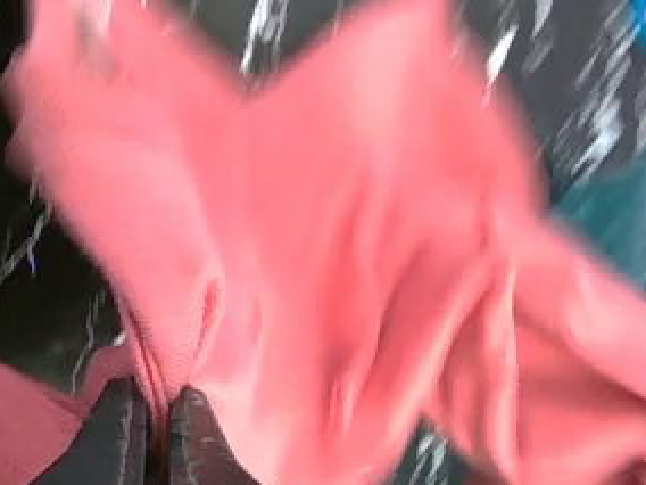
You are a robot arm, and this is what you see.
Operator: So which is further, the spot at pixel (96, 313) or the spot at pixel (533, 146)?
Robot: the spot at pixel (533, 146)
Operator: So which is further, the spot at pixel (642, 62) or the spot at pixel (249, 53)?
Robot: the spot at pixel (642, 62)
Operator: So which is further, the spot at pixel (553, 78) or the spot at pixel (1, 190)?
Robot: the spot at pixel (553, 78)
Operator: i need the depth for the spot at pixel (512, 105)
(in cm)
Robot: 61.6 cm
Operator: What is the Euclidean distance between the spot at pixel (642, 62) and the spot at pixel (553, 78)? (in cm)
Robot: 11.2 cm
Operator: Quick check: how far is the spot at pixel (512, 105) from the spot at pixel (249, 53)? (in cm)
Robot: 21.7 cm
